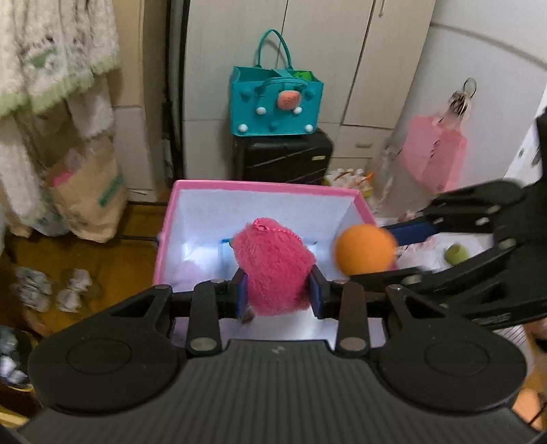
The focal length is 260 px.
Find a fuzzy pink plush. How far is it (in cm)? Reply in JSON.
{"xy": [274, 258], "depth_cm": 14.2}
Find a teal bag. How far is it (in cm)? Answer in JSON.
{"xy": [270, 102], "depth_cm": 74.9}
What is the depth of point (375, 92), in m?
1.02
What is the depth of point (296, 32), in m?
0.76
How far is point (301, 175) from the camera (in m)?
0.95
